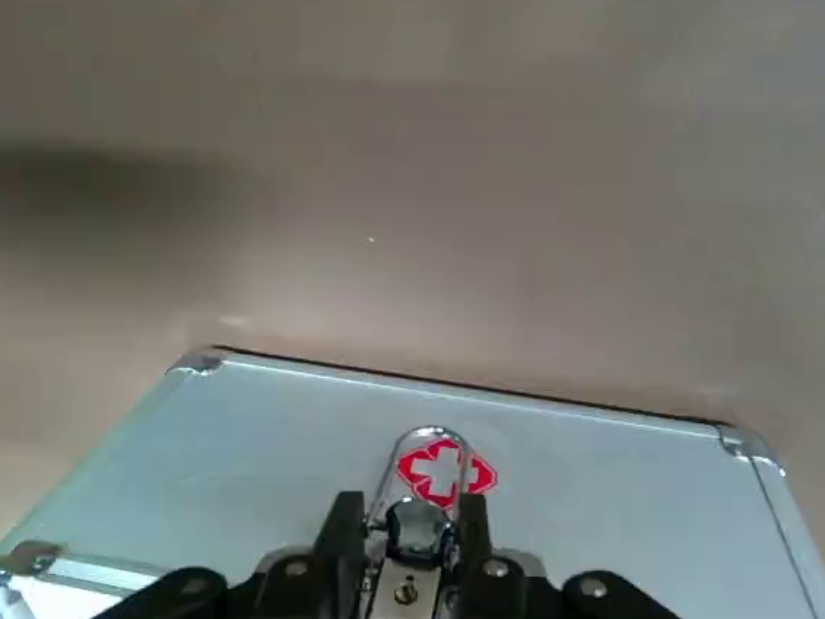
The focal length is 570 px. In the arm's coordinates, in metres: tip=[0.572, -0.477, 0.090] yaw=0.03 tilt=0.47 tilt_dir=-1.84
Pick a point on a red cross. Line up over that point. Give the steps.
Red cross: pixel (444, 473)
Where the gripper would land: (413, 523)
Offset right in the picture ≈ 0.004 m
Offset up in the picture ≈ -0.013 m, ignoring height (the point only appears above the landing spot because of the viewpoint)
Picture right, in the arm's axes = (cos(yaw), sin(yaw)) = (cos(0.03), sin(0.03)) = (1.000, 0.030)
Picture up, in the arm's axes = (-sin(yaw), cos(yaw)) = (-0.030, 1.000)
Move = offset right × picture right + offset up × picture up = 0.004 × (1.000, 0.030) + (-0.013) × (-0.030, 1.000) = (0.004, -0.013) m
Goal = tip + move = (0.572, -0.477) + (0.004, -0.013) = (0.576, -0.490) m
Length of the move = √(0.004² + (-0.013)²) = 0.014 m
Lined up before the move (within 0.02 m)? 0.014 < 0.02, so yes
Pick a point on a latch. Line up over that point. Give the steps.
Latch: pixel (413, 542)
Where the gripper would land: (413, 523)
Offset right in the picture ≈ 0.002 m
Offset up in the picture ≈ 0.002 m
Picture right, in the arm's axes = (cos(yaw), sin(yaw)) = (cos(0.03), sin(0.03)) = (1.000, 0.030)
Picture up, in the arm's axes = (-sin(yaw), cos(yaw)) = (-0.030, 1.000)
Move = offset right × picture right + offset up × picture up = 0.002 × (1.000, 0.030) + 0.002 × (-0.030, 1.000) = (0.002, 0.002) m
Goal = tip + move = (0.572, -0.477) + (0.002, 0.002) = (0.574, -0.475) m
Length of the move = √(0.002² + 0.002²) = 0.003 m
Lined up before the move (within 0.02 m)? 0.003 < 0.02, so yes
